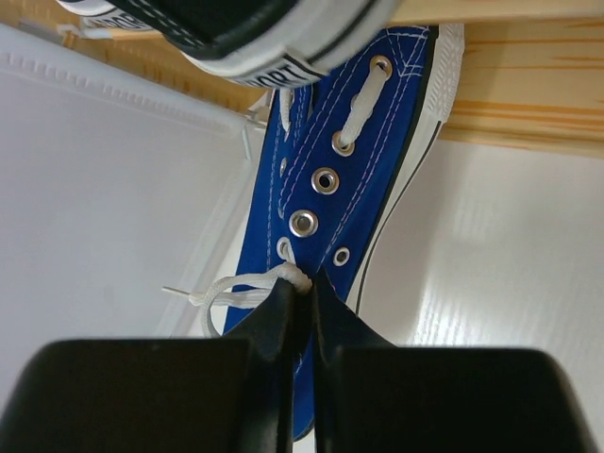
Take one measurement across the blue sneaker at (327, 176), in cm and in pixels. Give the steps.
Actual size ≈ 5.5 cm
Edges: (263, 144), (392, 208)
Apparent size = sqrt((392 - 263)^2 + (208 - 144)^2) = 144 px
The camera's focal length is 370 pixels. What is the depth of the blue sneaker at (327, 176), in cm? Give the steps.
Distance = focal length * actual size / apparent size = 370 * 5.5 / 144 = 14.1 cm
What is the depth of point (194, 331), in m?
0.343
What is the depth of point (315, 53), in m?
0.082
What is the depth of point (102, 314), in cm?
25.2
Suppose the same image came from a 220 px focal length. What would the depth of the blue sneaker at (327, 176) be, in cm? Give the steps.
Distance = focal length * actual size / apparent size = 220 * 5.5 / 144 = 8.4 cm
